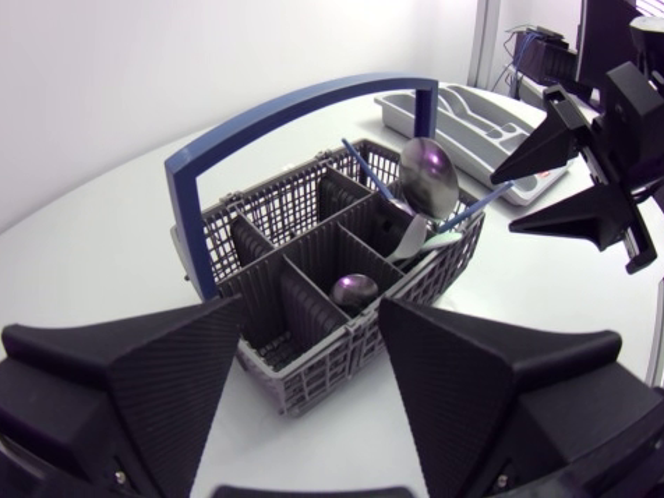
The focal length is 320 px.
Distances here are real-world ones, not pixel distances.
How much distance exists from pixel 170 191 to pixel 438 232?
177 mm

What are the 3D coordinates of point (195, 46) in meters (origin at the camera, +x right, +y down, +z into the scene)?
(-0.270, -0.403, 0.496)

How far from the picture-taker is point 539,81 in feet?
3.277

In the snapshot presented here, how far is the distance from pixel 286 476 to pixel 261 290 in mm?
155

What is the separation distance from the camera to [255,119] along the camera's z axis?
0.452 ft

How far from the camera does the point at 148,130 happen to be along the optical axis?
0.537 m

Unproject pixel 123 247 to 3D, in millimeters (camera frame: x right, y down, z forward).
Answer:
(-287, 3, 369)

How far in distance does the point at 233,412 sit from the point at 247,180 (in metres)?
0.342

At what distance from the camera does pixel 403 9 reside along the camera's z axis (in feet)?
2.514

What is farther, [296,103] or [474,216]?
[474,216]

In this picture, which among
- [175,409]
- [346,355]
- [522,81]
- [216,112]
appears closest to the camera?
[175,409]

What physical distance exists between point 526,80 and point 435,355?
146.9cm

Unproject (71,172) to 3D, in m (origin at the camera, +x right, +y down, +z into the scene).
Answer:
(-0.519, -0.144, 0.461)

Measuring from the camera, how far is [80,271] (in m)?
0.335

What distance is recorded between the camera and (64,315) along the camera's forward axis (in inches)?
11.20

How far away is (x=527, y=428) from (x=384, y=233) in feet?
0.801

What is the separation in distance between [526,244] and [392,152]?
0.239 meters

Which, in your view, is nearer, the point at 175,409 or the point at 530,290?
the point at 175,409

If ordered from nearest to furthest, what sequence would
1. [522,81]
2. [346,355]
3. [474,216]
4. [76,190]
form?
[346,355] < [474,216] < [76,190] < [522,81]

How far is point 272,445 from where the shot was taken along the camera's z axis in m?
0.222

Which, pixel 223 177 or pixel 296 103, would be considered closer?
pixel 296 103

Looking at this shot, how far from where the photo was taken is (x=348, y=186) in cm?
28.8

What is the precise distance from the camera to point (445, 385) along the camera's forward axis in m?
0.066
